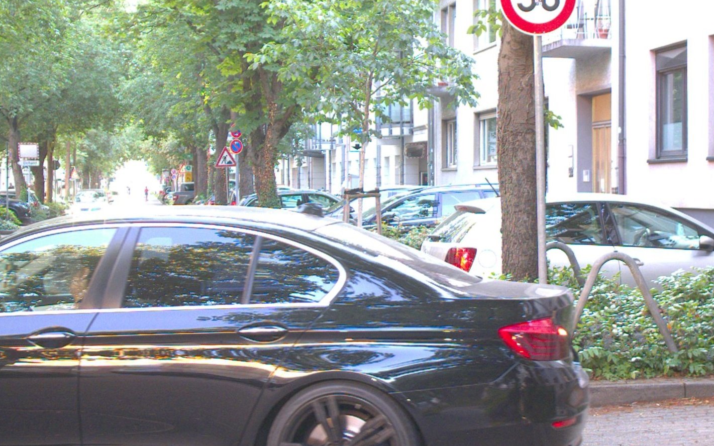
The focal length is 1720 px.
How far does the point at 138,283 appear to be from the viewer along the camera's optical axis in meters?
8.08

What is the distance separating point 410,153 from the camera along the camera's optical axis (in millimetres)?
60608

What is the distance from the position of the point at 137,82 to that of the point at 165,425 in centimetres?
7217

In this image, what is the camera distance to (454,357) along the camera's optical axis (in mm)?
7636

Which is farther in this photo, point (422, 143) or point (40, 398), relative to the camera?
point (422, 143)

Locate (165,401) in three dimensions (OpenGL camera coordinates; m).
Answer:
(-0.86, -0.80, -7.71)

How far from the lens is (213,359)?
7.68 m

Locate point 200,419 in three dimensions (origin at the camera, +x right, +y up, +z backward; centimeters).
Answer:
(-70, -87, -770)

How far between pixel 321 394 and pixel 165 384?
0.72m

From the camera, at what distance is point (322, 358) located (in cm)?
760

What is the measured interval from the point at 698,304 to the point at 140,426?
7.04m

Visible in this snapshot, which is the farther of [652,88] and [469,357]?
[652,88]

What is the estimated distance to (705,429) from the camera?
35.9 feet

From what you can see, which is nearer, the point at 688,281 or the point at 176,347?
the point at 176,347

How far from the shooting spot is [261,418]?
7641 mm

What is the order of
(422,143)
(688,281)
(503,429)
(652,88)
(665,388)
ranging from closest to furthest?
1. (503,429)
2. (665,388)
3. (688,281)
4. (652,88)
5. (422,143)

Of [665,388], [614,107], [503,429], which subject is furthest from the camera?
[614,107]

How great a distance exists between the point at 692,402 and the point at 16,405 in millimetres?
5565

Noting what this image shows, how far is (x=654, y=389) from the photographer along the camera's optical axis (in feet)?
38.9

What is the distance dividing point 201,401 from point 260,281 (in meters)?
0.61

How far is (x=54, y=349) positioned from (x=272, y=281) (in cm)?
103

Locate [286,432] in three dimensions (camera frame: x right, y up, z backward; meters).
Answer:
(-0.31, -0.93, -7.66)

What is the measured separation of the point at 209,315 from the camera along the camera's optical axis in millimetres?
9003
